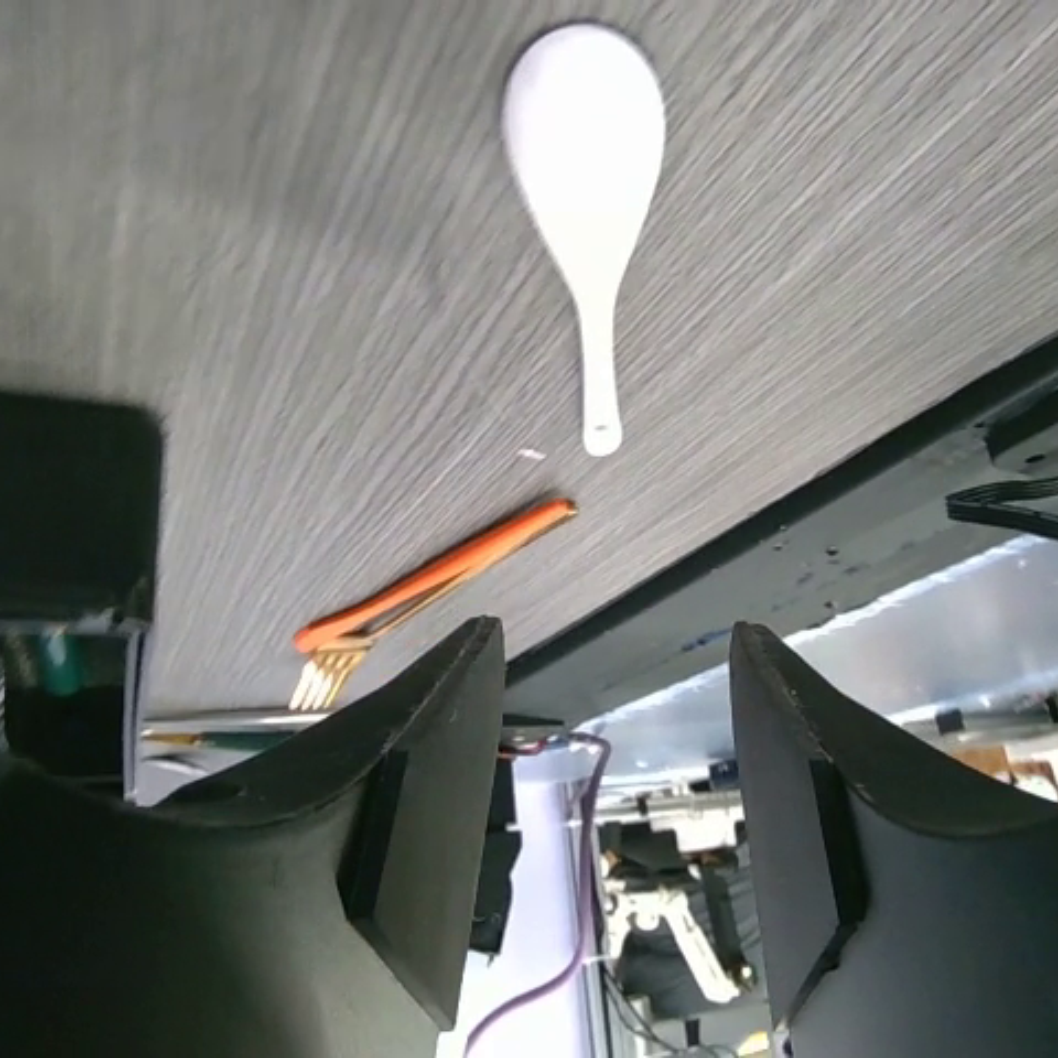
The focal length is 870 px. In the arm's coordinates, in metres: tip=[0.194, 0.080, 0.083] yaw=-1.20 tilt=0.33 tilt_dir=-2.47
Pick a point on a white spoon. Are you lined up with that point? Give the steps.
White spoon: at (585, 109)
Where the gripper would land: (582, 296)
Error right in the picture: about 0.003 m
Error up in the picture: about 0.044 m
Picture right, in the arm's axes = (cos(yaw), sin(yaw)) = (cos(-1.20), sin(-1.20)) = (0.362, -0.932)
Picture up, in the arm's axes = (-sin(yaw), cos(yaw)) = (0.932, 0.362)
Move = error right * picture right + error up * picture up = 0.003 * (0.362, -0.932) + 0.044 * (0.932, 0.362) = (0.042, 0.013) m
Target = tip + move = (0.194, 0.080) + (0.042, 0.013) = (0.236, 0.093) m
Distance to move = sqrt(0.042^2 + 0.013^2) = 0.044 m
Lined up (within 0.02 m)? 0.044 >= 0.02, so no
